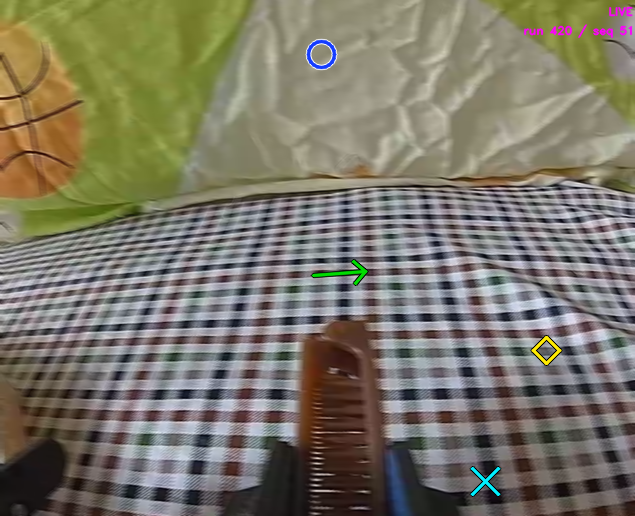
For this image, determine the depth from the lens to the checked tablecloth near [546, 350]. 18.1 centimeters
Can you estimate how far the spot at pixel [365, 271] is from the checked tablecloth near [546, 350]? 10.6 centimeters
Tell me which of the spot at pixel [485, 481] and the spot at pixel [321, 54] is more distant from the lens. the spot at pixel [321, 54]
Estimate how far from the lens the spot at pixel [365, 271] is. 24.1 centimeters
